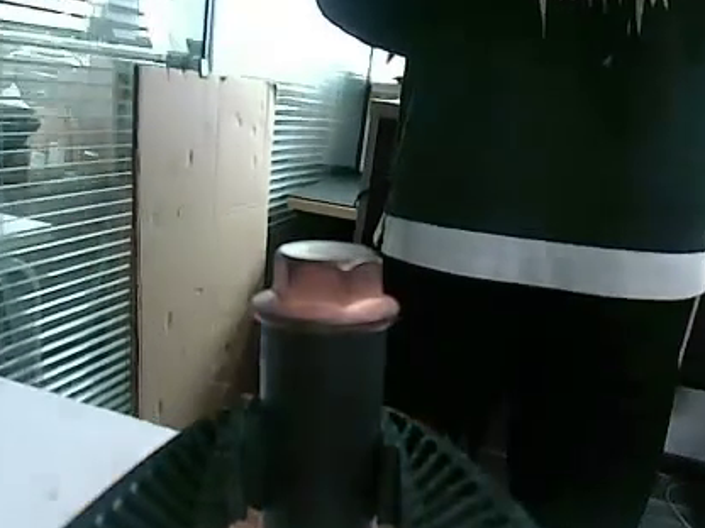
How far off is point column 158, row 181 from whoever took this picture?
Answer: 1.27 metres
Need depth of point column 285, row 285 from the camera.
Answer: 0.12 metres
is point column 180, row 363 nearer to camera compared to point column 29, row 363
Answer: no
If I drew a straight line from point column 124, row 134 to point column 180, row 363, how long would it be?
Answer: 0.43 metres
